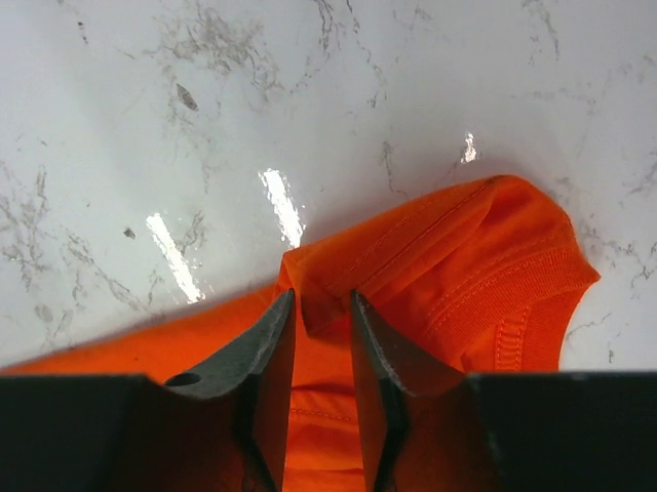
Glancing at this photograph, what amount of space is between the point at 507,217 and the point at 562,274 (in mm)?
30

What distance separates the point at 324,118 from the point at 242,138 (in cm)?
3.9

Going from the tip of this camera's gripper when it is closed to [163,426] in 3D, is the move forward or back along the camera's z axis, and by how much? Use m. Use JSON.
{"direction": "back", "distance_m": 0.109}

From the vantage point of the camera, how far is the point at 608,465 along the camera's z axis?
3.0 centimetres

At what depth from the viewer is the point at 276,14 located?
6.17 inches

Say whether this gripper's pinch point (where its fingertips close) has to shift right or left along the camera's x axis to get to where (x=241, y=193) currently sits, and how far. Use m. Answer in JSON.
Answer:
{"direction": "left", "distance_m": 0.038}

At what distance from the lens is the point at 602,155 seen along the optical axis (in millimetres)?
149

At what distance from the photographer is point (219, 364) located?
8.3 centimetres

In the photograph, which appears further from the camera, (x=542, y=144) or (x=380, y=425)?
(x=542, y=144)

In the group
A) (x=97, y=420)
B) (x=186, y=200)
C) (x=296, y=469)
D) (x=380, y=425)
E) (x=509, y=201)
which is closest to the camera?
(x=97, y=420)

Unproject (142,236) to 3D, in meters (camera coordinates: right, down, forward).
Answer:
(-0.097, -0.006, 0.211)

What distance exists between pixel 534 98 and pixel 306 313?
11.6cm

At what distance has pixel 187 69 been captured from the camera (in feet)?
0.566

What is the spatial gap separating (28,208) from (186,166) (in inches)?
4.19

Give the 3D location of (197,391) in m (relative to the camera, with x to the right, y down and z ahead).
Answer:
(-0.021, 0.024, 0.066)

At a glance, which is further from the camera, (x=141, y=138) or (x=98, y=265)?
(x=98, y=265)

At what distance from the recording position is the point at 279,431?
0.100m

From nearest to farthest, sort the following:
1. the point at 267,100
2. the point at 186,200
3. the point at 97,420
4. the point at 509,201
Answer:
the point at 97,420, the point at 509,201, the point at 267,100, the point at 186,200

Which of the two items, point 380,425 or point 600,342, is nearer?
point 380,425

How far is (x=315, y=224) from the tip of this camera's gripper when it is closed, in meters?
0.048

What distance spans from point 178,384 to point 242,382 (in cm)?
1.2

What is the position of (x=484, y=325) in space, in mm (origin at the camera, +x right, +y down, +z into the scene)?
(66, 33, 169)

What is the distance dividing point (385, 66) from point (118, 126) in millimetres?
128

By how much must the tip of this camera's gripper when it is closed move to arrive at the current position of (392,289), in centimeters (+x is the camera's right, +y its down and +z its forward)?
(2.9, -0.3, 1.6)

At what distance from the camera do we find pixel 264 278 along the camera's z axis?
0.203 meters

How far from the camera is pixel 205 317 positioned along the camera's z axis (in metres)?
0.207

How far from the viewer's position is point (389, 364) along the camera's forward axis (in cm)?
8.3
